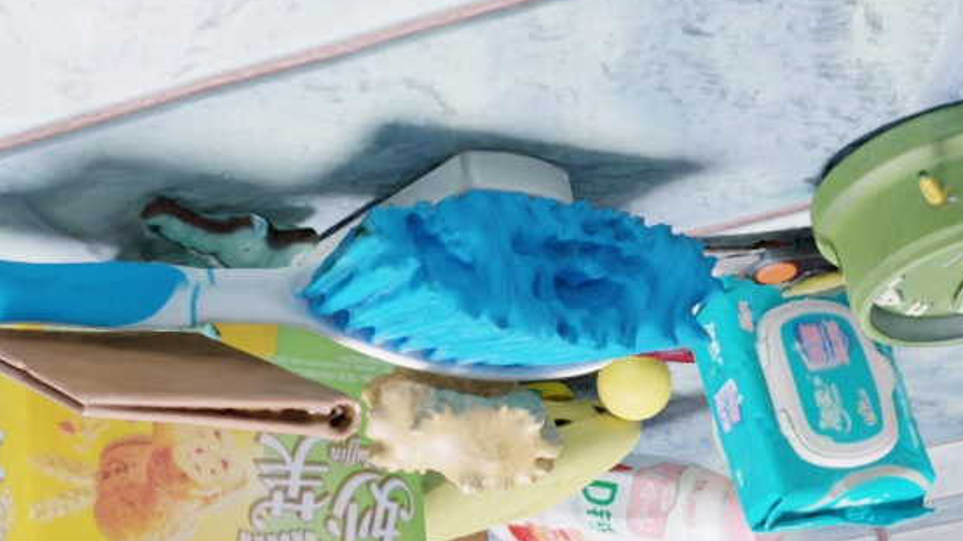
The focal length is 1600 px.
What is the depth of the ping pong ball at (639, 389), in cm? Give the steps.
Edges: (596, 388), (672, 388)
Physical span parallel to the image plane ~ 4.1 cm
Span in pixels = 672 - 596 = 76 px
Depth = focal length * physical span / span in pixels = 1600 * 4.1 / 76 = 86.3 cm
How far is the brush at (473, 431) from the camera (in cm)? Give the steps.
Edges: (364, 421), (561, 449)
Physical span parallel to the image plane ~ 9.0 cm
Span in pixels = sqrt((561 - 364)**2 + (449 - 421)**2) = 199 px
Depth = focal length * physical span / span in pixels = 1600 * 9.0 / 199 = 72.4 cm
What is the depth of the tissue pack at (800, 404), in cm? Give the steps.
Edges: (774, 286), (774, 531)
Physical span parallel to the image plane ~ 12.0 cm
Span in pixels = 531 - 286 = 245 px
Depth = focal length * physical span / span in pixels = 1600 * 12.0 / 245 = 78.4 cm
